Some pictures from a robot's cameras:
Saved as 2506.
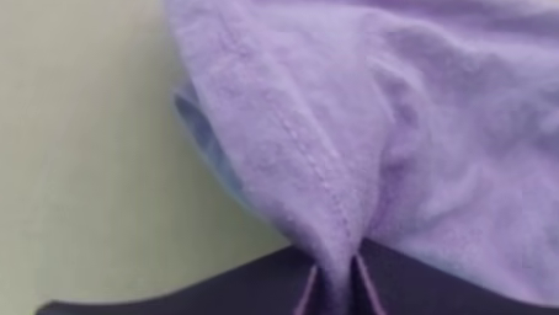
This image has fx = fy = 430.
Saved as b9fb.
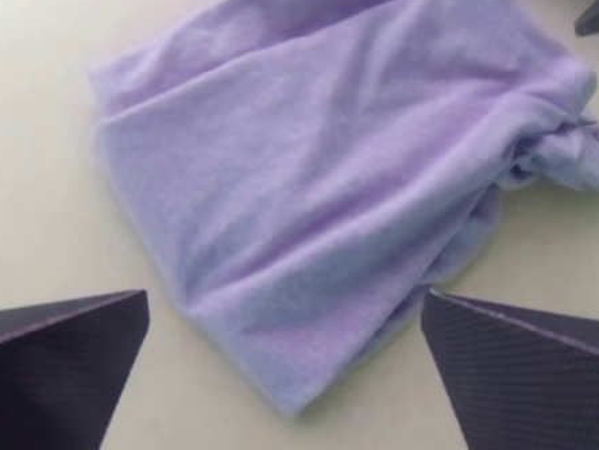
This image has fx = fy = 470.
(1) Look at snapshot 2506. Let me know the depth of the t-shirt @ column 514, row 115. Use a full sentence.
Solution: From where the picture was taken, the t-shirt @ column 514, row 115 is about 17.1 cm away.
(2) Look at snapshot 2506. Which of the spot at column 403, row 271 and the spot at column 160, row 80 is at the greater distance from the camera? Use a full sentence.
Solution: From the camera's viewpoint, the farther of the spot at column 403, row 271 and the spot at column 160, row 80 is the spot at column 160, row 80.
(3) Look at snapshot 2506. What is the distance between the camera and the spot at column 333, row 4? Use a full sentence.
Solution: The depth at the spot at column 333, row 4 is 16.5 cm.
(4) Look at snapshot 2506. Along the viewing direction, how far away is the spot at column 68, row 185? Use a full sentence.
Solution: Looking through the camera, the spot at column 68, row 185 is about 14.6 cm away.
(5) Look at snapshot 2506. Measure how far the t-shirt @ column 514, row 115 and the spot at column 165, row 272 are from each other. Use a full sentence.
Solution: The segment joining the t-shirt @ column 514, row 115 and the spot at column 165, row 272 has a length of 16.2 cm.
